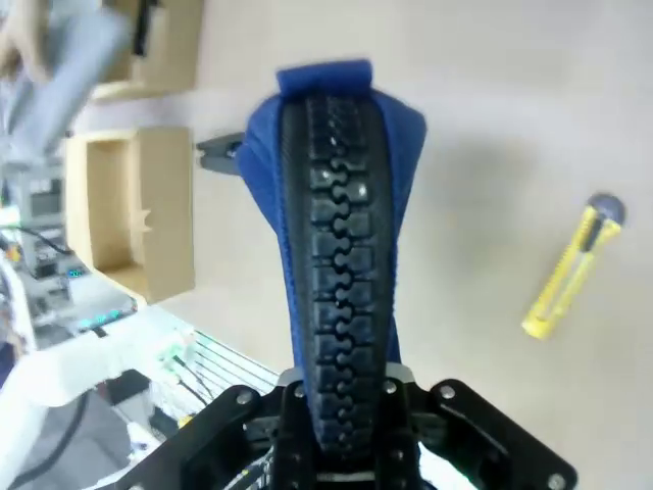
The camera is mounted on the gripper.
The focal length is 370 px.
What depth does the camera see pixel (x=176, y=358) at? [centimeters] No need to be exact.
About 79 cm from the camera.

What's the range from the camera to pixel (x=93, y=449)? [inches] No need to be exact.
The depth is 106 in.

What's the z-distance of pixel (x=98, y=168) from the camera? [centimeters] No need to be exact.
Approximately 52 cm.

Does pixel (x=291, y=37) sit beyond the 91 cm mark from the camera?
no

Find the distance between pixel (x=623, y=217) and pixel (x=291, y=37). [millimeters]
About 387 mm apart.

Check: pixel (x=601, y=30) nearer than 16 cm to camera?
no

